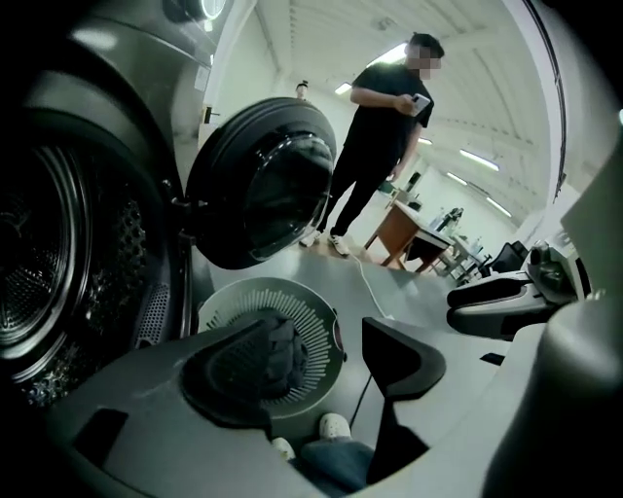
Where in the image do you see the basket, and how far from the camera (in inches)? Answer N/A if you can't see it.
(316, 322), 17.6 inches
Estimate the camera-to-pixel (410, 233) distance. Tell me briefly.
I'd estimate 39.9 inches.
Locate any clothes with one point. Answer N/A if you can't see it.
(277, 345)
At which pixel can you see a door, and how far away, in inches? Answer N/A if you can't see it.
(258, 180), 9.0 inches
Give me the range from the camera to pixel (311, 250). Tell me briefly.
Roughly 45.5 inches.
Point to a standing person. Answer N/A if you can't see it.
(380, 127)
